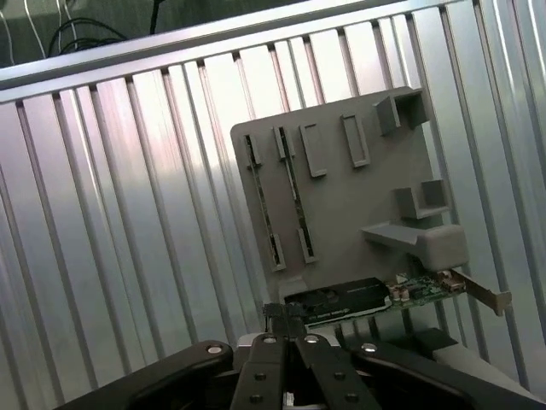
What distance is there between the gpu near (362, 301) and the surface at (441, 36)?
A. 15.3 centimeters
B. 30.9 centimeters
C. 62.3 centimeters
B
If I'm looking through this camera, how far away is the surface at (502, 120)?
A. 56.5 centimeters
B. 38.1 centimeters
B
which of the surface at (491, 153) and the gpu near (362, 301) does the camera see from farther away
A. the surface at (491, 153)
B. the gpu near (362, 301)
A
